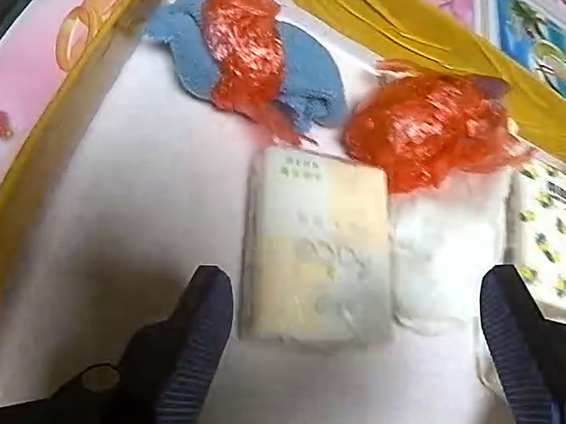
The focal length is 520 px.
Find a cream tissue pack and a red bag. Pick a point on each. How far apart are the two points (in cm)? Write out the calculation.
Cream tissue pack: at (313, 253), depth ~ 16.3 cm
Red bag: at (431, 136), depth ~ 19.1 cm
Offset in the image plane ~ 5.6 cm
Depth offset = 19.1 - 16.3 = 2.8 cm
Distance = sqrt(offset in the image plane**2 + depth offset**2) = sqrt(5.6**2 + 2.8**2) = 6.3 cm
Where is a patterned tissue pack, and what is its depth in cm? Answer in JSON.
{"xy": [553, 245], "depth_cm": 21.3}
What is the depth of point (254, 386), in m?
0.15
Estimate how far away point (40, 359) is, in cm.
12.0
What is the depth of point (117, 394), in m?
0.07
